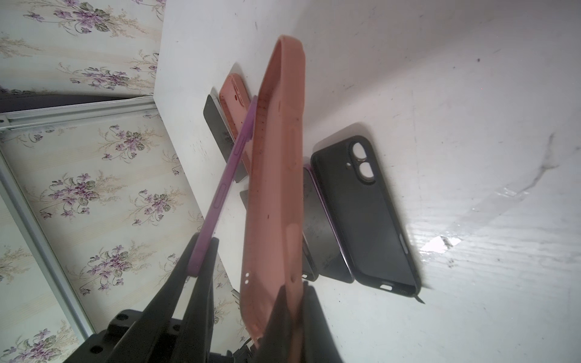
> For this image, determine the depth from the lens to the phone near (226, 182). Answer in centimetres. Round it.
The depth is 14 centimeters.
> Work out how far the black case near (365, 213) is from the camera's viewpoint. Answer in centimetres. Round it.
It's about 20 centimeters away.
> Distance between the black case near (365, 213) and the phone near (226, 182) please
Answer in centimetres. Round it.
Just about 14 centimeters.
